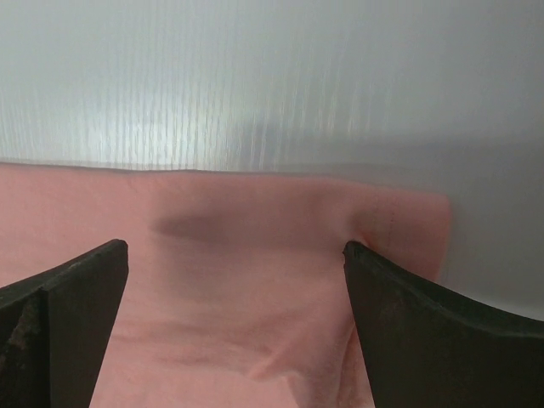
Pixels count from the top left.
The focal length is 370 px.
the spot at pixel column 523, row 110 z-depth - 0.135 metres.
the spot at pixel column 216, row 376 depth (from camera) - 0.178 metres.
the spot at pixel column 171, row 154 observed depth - 0.158 metres.
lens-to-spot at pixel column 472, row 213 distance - 0.146 metres.
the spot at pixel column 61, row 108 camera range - 0.160 metres.
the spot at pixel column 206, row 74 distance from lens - 0.148 metres.
